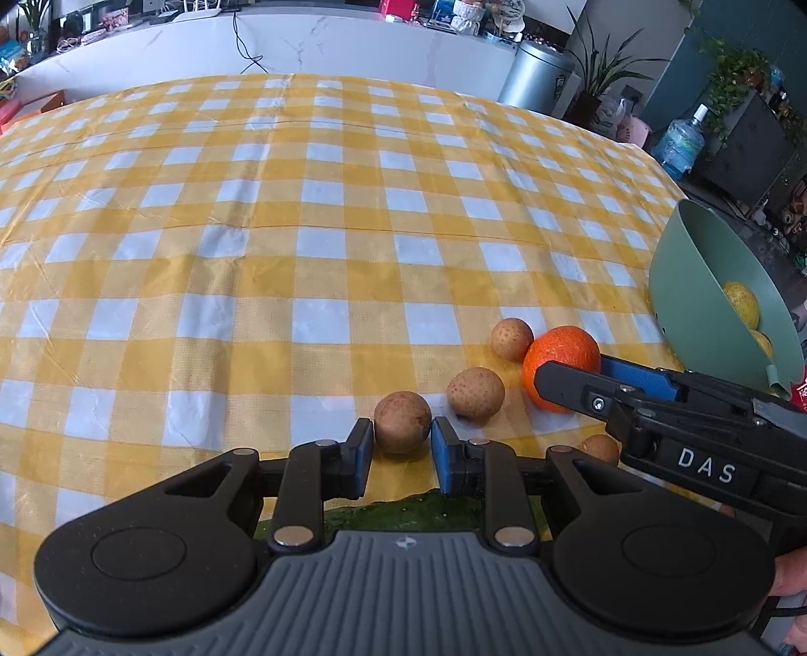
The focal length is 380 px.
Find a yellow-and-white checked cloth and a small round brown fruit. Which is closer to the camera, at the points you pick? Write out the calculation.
Yellow-and-white checked cloth: at (228, 263), depth ≈ 20.2 cm
Small round brown fruit: at (402, 418), depth ≈ 14.7 cm
Depths: 14.7 < 20.2
Closer: small round brown fruit
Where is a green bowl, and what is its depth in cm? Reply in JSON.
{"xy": [693, 228], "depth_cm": 28.7}
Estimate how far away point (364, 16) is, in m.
1.127
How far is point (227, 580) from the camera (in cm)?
4.5
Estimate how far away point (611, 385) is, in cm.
13.8
